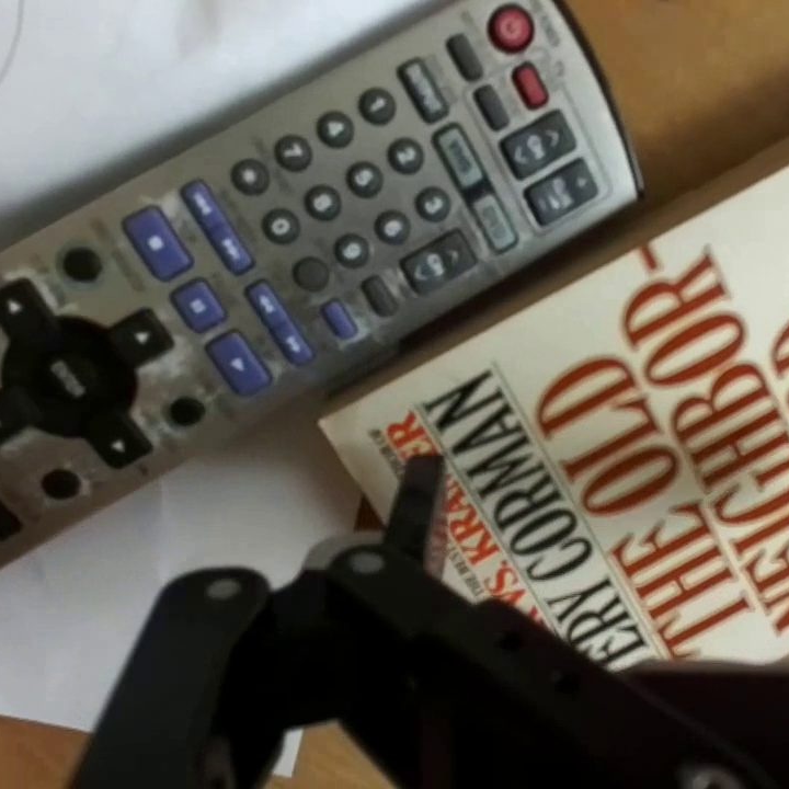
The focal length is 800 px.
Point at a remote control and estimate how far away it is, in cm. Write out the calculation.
Pixel: (231, 283)
Edge pixels: (103, 195), (235, 432)
Apparent size = sqrt((235 - 103)^2 + (432 - 195)^2) = 271 px
True size: about 5.0 cm
Distance from the camera = focal length * true size / apparent size = 800 * 5.0 / 271 = 14.8 cm
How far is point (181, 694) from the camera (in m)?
0.089
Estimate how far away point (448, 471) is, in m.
0.169
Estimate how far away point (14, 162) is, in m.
0.153
